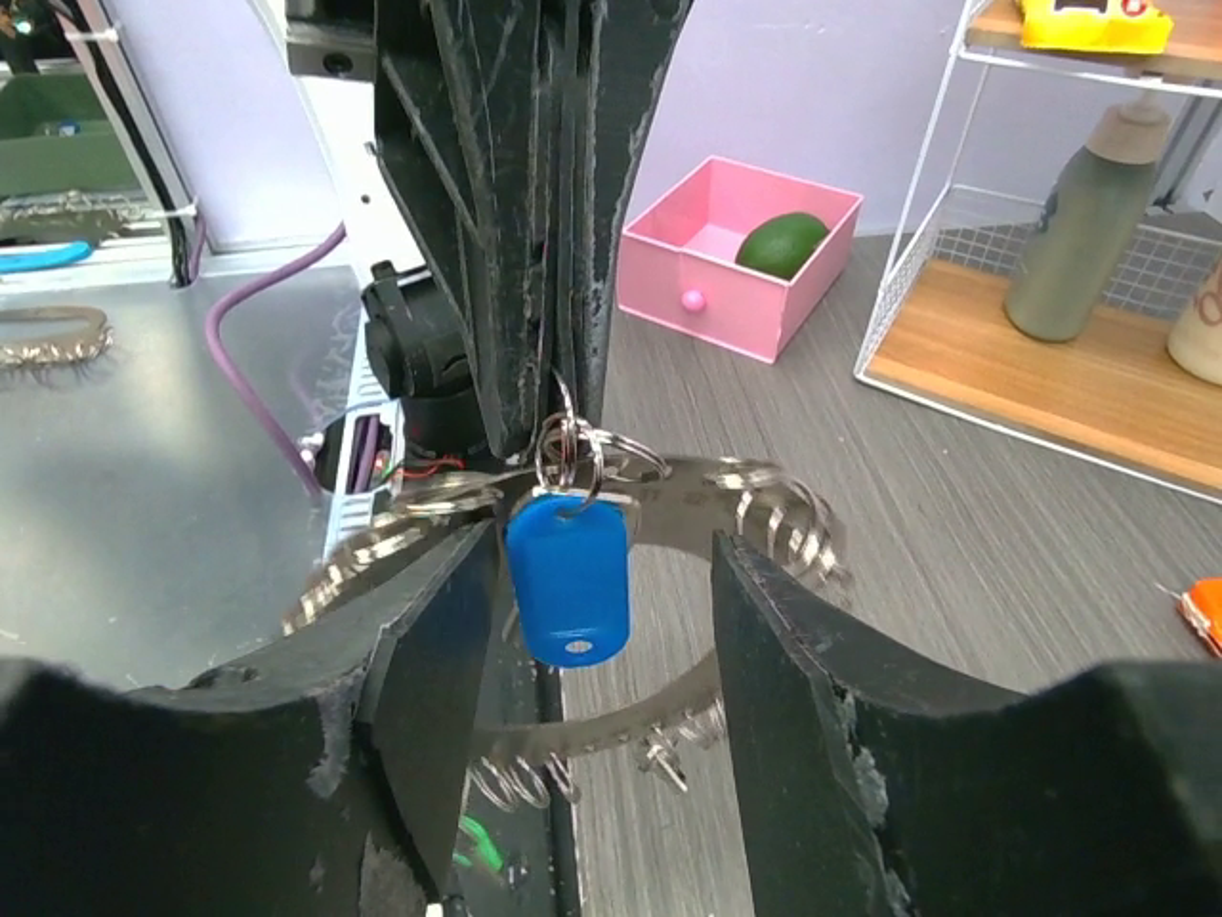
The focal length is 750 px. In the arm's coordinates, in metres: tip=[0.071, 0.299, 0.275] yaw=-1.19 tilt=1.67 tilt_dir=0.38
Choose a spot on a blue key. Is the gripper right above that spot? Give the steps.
Blue key: pixel (566, 549)
Going straight down, the gripper lands at: (599, 548)
Gap right in the picture: about -0.005 m
Gap up in the picture: about -0.012 m
Picture right, in the arm's axes = (cos(yaw), sin(yaw)) = (cos(-1.19), sin(-1.19)) = (0.372, -0.928)
Picture up, in the arm's axes = (-sin(yaw), cos(yaw)) = (0.928, 0.372)
Move = gap right * picture right + gap up * picture up = -0.005 * (0.372, -0.928) + (-0.012) * (0.928, 0.372) = (-0.013, 0.000) m
Goal = tip + move = (0.071, 0.299) + (-0.013, 0.000) = (0.058, 0.299) m
Distance to move = sqrt((-0.013)^2 + 0.000^2) = 0.013 m
Lined up (within 0.02 m)? 0.013 < 0.02, so yes
